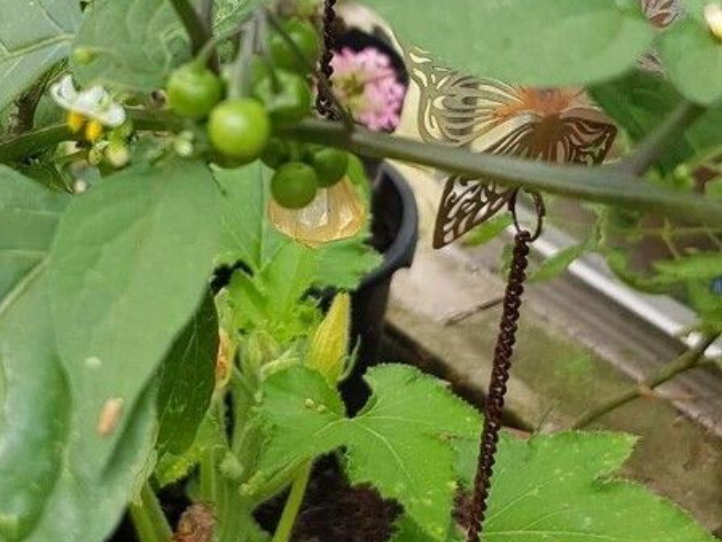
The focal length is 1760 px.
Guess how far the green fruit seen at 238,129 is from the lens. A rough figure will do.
approx. 26 centimetres
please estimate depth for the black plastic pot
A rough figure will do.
approx. 70 centimetres
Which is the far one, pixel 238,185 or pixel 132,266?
pixel 238,185
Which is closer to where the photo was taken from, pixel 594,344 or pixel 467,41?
pixel 467,41
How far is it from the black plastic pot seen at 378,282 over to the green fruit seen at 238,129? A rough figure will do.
approx. 44 centimetres
